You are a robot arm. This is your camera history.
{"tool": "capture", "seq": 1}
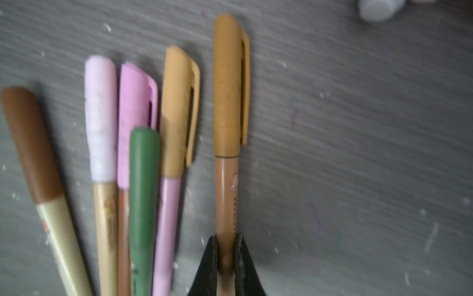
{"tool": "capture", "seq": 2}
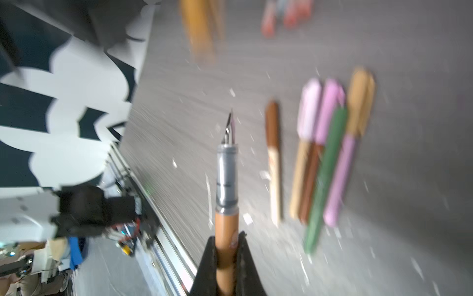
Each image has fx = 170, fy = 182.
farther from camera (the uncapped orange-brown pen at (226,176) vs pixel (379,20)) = Pixel (379,20)
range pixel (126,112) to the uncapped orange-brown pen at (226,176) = 65 cm
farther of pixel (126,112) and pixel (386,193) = Pixel (126,112)
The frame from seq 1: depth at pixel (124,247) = 9 cm
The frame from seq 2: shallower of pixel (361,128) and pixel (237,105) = Pixel (361,128)
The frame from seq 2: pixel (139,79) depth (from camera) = 53 cm
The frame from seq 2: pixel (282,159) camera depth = 20 cm
